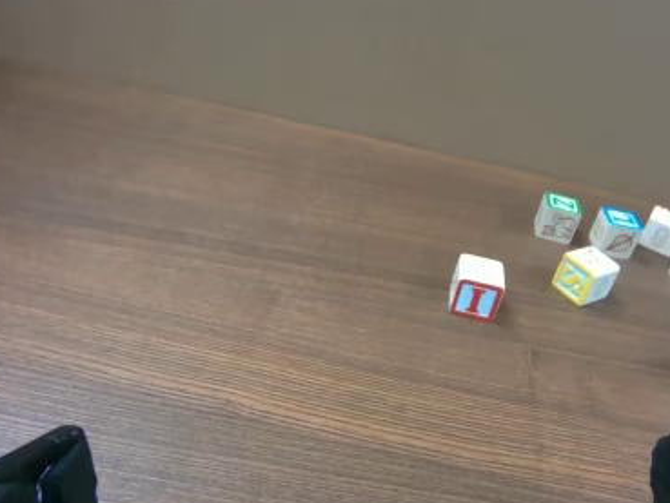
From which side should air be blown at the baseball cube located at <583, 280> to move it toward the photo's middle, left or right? Right.
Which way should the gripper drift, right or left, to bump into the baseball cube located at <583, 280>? Right.
